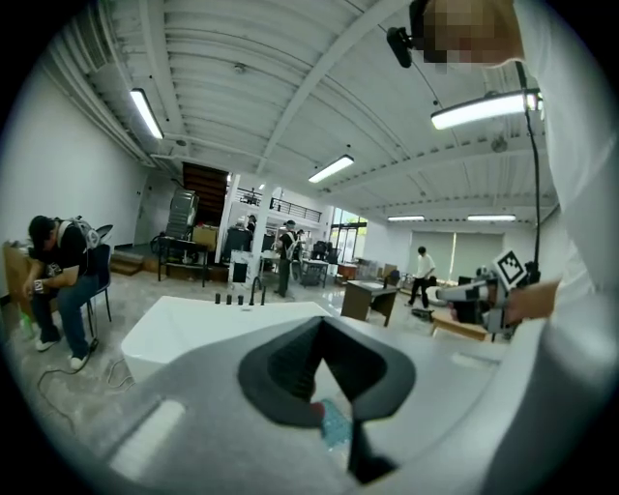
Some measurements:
which is deeper the surface at (322, 132) or the surface at (364, 115)
Answer: the surface at (322, 132)
How far back from the lens is the surface at (296, 270), in meters? Roughly is fine.
Answer: around 3.3 meters
depth from camera for the surface at (297, 148)
Measure in meters. Roughly is fine.
Answer: around 2.4 meters
Which is the closer of the two, the surface at (281, 122) or the surface at (281, 298)?
Answer: the surface at (281, 122)
How far away does the surface at (273, 241) sit from the point where this was shot, in meters? Roughly is fine.
Answer: around 3.9 meters
Report the point-to-point distance between the surface at (281, 298) and the surface at (322, 132). Measure in meters. Roughly is fine.
Answer: around 3.1 meters
